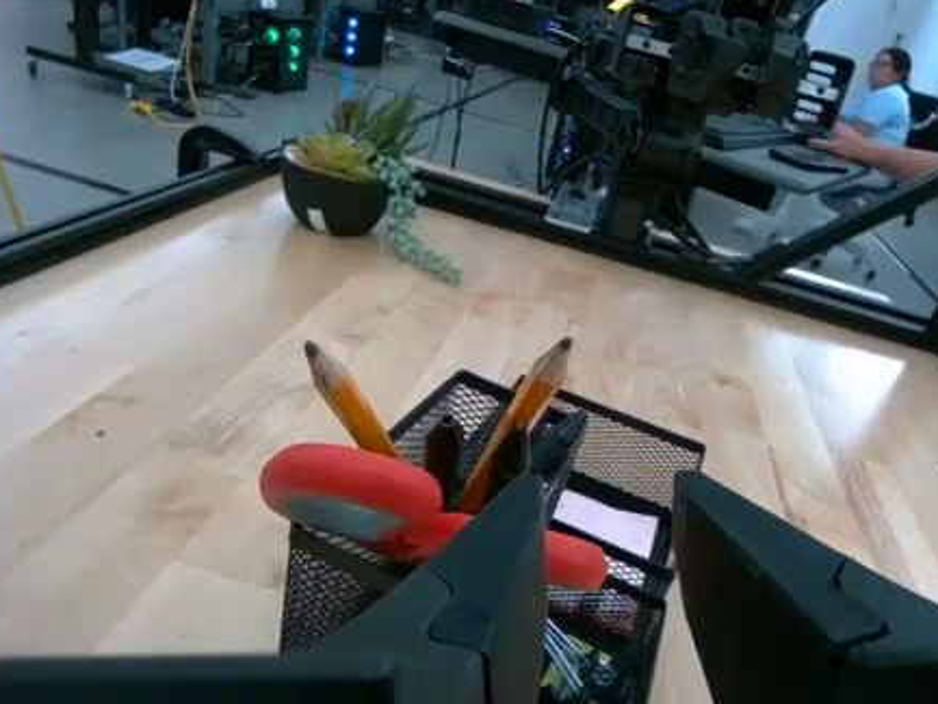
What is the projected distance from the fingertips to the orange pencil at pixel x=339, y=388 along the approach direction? 4.5 centimetres
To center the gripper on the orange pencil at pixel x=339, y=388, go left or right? Left
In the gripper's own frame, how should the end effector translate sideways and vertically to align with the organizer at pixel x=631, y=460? Right 3.5 centimetres, down 10.5 centimetres
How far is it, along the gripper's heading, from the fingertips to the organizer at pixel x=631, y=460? 21.9 centimetres
